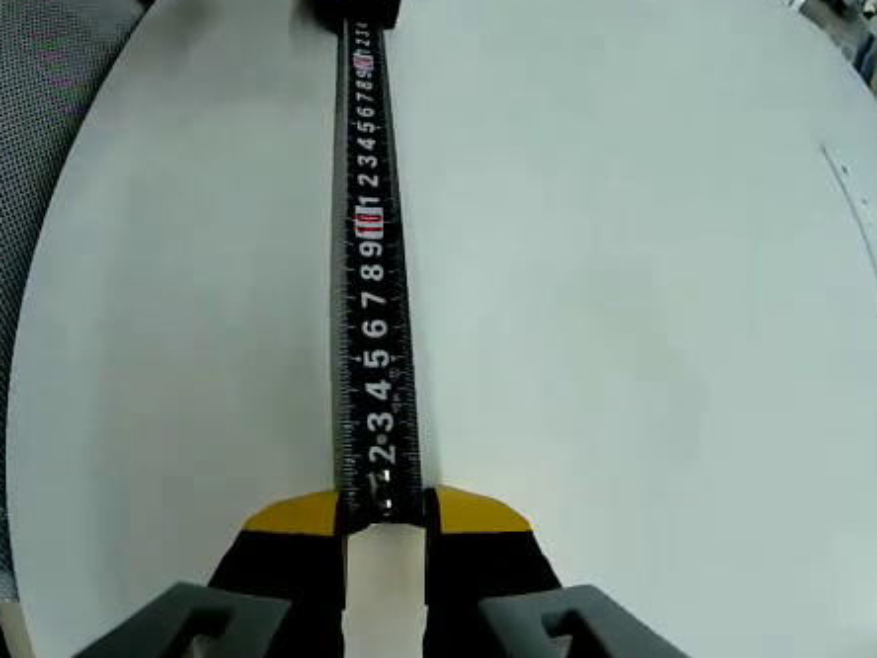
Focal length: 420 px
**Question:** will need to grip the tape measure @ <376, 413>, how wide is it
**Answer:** The real-world width of the tape measure @ <376, 413> is close to 2.1 cm.

